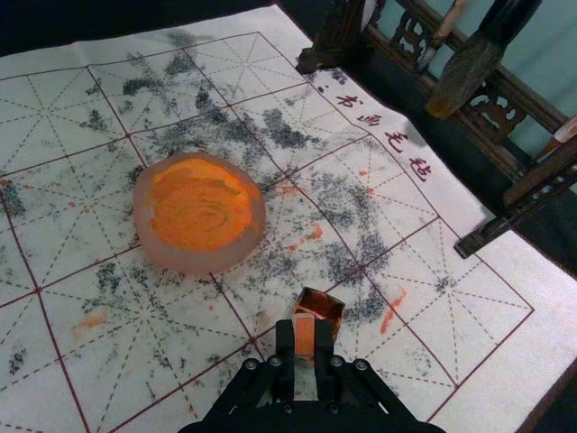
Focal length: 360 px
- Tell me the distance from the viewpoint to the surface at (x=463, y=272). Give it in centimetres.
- 28.4cm.
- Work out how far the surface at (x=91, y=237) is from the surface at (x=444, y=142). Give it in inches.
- 13.1in.
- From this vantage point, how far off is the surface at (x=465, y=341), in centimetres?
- 25.2cm.
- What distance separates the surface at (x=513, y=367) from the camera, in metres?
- 0.247m.
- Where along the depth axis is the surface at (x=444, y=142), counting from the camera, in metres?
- 0.363m.
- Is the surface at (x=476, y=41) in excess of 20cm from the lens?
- Yes.
